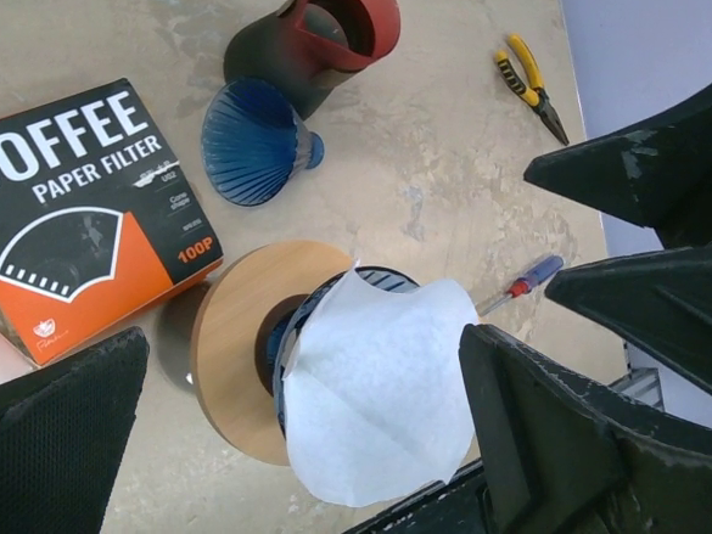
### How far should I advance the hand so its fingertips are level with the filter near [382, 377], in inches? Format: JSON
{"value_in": 0.5}

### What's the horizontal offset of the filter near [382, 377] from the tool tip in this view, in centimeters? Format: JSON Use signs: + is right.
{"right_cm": 2.4}

